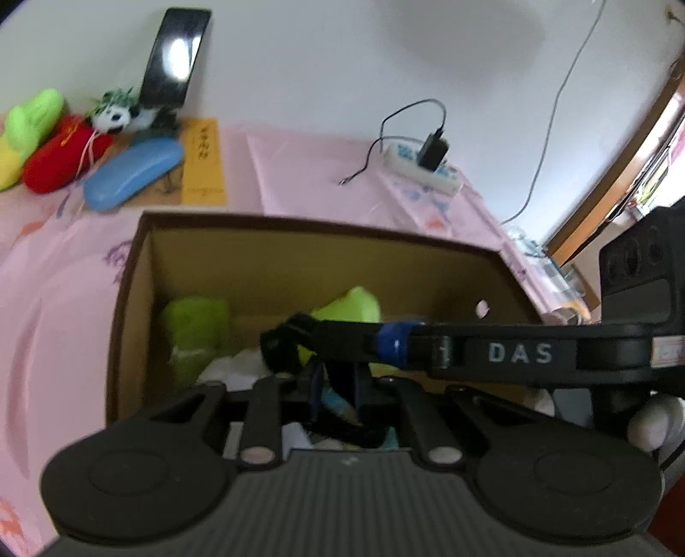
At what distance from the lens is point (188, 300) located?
215mm

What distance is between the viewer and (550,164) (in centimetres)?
90.4

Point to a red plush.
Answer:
(59,158)

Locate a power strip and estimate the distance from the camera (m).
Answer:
[429, 177], 0.597 m

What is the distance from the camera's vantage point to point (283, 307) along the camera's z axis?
0.27 metres

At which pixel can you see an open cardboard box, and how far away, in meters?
(132,300), 0.140 meters

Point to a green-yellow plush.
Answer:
[30, 128]

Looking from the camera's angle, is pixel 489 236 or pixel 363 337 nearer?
pixel 363 337

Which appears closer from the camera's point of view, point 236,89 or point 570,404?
point 570,404

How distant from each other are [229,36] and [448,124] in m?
0.51

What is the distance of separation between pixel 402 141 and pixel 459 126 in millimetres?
156

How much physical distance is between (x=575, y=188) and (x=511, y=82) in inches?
30.73

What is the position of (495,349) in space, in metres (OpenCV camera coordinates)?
(0.042, 0.019, 0.087)

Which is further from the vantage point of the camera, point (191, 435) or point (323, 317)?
point (323, 317)

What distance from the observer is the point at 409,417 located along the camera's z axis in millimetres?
77

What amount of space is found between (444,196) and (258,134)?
0.38m

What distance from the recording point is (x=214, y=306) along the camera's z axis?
0.747 ft

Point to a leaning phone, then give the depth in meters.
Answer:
(176, 55), 0.305 meters

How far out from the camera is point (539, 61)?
540 mm

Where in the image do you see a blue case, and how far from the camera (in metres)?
(132, 174), 0.272 metres

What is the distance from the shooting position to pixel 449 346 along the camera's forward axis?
0.10 m

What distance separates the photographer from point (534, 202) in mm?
1062

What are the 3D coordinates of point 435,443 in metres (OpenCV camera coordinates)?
(0.018, 0.034, 0.062)
